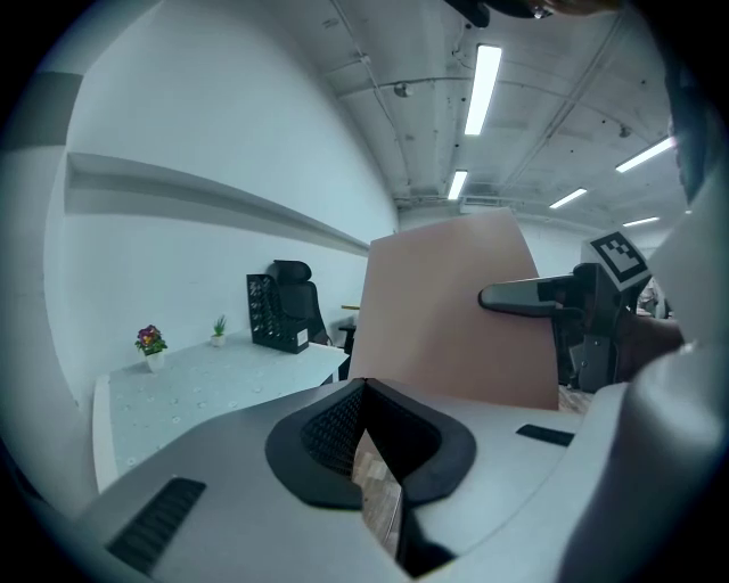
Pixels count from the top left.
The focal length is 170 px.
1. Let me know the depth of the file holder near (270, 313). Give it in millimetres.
652mm.
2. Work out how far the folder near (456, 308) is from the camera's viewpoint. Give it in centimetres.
17.4cm.
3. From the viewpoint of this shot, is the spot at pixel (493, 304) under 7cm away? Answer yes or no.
No.
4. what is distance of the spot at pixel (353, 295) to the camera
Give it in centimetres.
248.8cm.
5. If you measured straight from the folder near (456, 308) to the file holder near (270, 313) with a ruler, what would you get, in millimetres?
683mm.
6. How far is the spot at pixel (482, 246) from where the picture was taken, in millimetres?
176mm.
